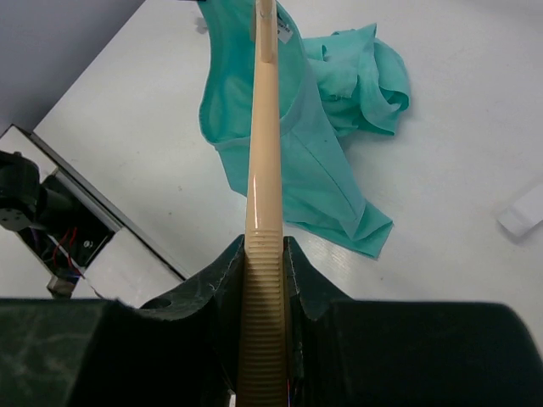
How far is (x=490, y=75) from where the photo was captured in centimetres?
41.7

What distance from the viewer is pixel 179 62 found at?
0.599 metres

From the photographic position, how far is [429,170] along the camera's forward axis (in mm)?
399

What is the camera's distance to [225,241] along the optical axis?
1.463 feet

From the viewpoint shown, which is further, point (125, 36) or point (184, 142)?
point (125, 36)

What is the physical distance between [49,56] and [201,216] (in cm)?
50.2

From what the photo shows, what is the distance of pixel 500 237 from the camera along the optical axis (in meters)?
0.351

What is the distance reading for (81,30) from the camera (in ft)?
2.217

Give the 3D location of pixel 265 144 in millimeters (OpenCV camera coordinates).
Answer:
(-6, -23, 137)

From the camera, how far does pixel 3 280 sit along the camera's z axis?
540 millimetres

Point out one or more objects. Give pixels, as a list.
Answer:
- hanger (261, 136)

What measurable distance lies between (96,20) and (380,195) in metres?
0.687

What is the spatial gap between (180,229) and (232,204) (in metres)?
0.084

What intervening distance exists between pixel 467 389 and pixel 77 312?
37 mm

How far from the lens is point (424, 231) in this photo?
376 millimetres

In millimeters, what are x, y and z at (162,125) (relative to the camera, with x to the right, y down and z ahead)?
(-195, -127, 556)

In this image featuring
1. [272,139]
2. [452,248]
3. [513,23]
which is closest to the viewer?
[272,139]

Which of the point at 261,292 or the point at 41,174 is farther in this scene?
the point at 41,174
